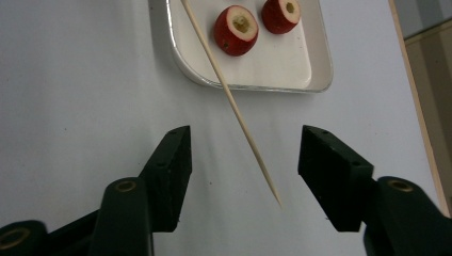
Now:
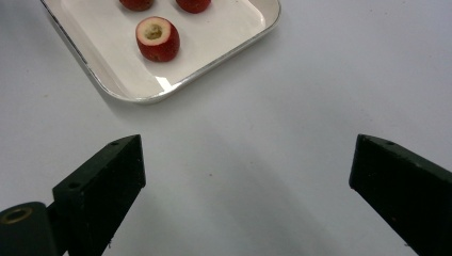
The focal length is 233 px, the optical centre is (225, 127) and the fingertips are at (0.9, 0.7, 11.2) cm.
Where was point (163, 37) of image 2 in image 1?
[247, 36]
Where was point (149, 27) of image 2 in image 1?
[239, 16]
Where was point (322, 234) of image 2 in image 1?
out of view
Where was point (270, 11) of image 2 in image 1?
[320, 77]
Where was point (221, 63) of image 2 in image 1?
[264, 91]
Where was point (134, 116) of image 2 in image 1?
[174, 83]
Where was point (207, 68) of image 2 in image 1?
[256, 89]
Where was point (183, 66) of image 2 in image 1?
[239, 71]
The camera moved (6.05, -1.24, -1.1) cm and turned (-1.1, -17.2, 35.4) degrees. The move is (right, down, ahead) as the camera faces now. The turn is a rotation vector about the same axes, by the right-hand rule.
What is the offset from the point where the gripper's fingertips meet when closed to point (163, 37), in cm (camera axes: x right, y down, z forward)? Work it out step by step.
Same point in image 1: (247, 36)
Lens distortion: small
Without the rotation = (247, 36) rotated by (1.1, 17.2, -35.4) degrees = (254, 10)
Parallax in x = 254 − 163 = 91 px
Pixels from centre = 254 − 225 = 29 px
Depth = (focal length × move right − pixels from centre × move ahead) / parallax = (233 × 6.05 − 29 × (-1.1)) / 91 = (1409.65 − (-31.9)) / 91 = 1441.55 / 91 = 15.8 cm
Right of the camera = (x − centre x) × depth / focal length = (163 − 225) × 15.8 / 233 = -4.2 cm
Down from the camera = (y − centre y) × depth / focal length = (37 − 127) × 15.8 / 233 = -6.1 cm
From the fingertips = (right, down, depth) − fingertips = (-4.2, -6.1, 15.8) − (0.9, 0.7, 11.2) = (-5.1, -6.8, 4.6) cm
If I closed now, would that point be between the fingertips? no
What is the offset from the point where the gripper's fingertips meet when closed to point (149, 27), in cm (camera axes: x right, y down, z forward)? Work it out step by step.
Same point in image 1: (239, 16)
Lens distortion: small
Without the rotation = (239, 16) rotated by (1.1, 17.2, -35.4) degrees = (236, 0)
Parallax in x = 236 − 149 = 87 px
Pixels from centre = 236 − 225 = 11 px
Depth = (focal length × move right − pixels from centre × move ahead) / parallax = (233 × 6.05 − 11 × (-1.1)) / 87 = (1409.65 − (-12.1)) / 87 = 1421.75 / 87 = 16.3 cm
Right of the camera = (x − centre x) × depth / focal length = (149 − 225) × 16.3 / 233 = -5.3 cm
Down from the camera = (y − centre y) × depth / focal length = (27 − 127) × 16.3 / 233 = -7.0 cm
From the fingertips = (right, down, depth) − fingertips = (-5.3, -7.0, 16.3) − (0.9, 0.7, 11.2) = (-6.2, -7.7, 5.1) cm
If I closed now, would that point be between the fingertips? no
